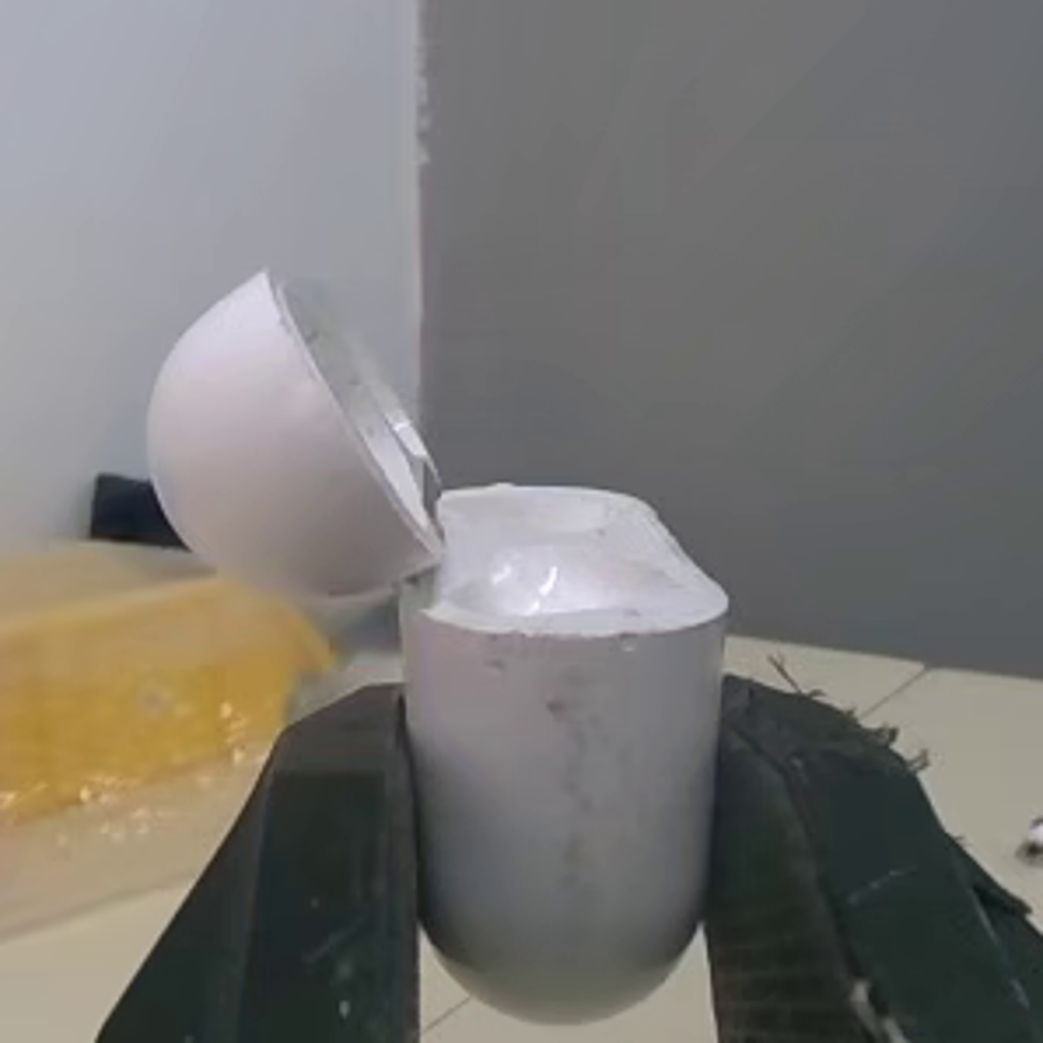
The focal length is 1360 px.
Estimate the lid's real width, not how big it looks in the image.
about 17 millimeters
